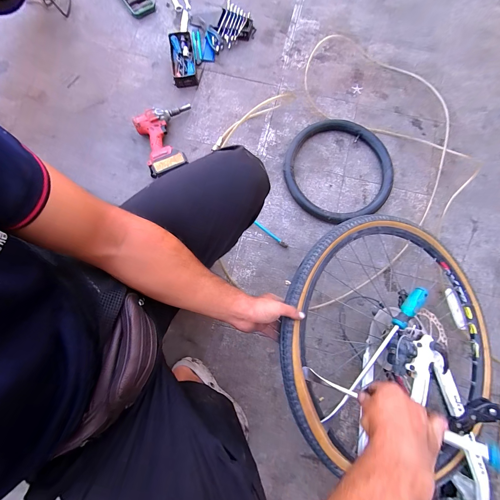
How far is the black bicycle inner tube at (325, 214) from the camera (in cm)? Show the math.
Opposite edges: (283, 171), (393, 171)
True size across the line of sight ≈ 39.1 cm
Size in the image = 393 - 283 = 110 px
Focal length ≈ 240 px
Depth = focal length * true size / size in the image = 240 * 39.1 / 110 = 85.3 cm
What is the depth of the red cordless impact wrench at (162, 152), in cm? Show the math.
Opposite edges: (158, 108), (158, 177)
True size across the line of sight ≈ 23.9 cm
Size in the image = 177 - 108 = 69 px
Depth = focal length * true size / size in the image = 240 * 23.9 / 69 = 83.1 cm
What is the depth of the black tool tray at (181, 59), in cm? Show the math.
Opposite edges: (179, 31), (187, 87)
True size across the line of sight ≈ 21.3 cm
Size in the image = sqrt((187 - 179)^2 + (87 - 31)^2) = 57 px
Depth = focal length * true size / size in the image = 240 * 21.3 / 57 = 89.7 cm
